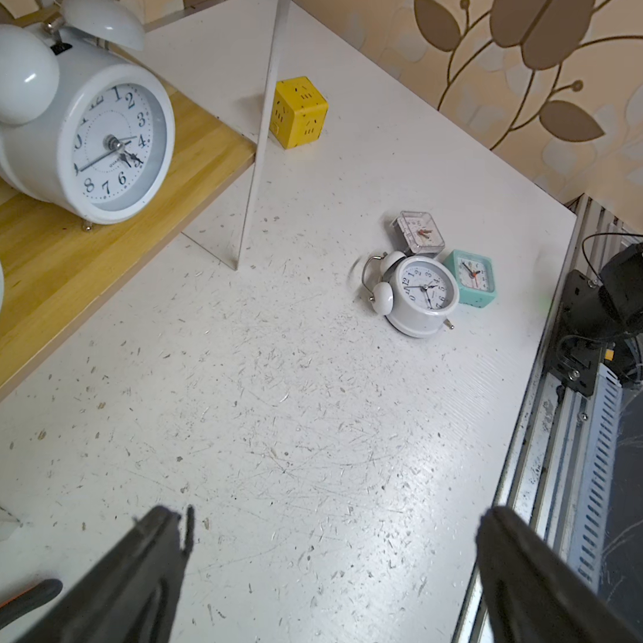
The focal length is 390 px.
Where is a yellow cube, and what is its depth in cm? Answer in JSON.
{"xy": [301, 103], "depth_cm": 50.9}
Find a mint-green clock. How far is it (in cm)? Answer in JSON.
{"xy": [472, 272], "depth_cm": 51.3}
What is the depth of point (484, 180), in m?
0.656
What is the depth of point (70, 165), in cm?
18.2
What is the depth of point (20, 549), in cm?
28.1
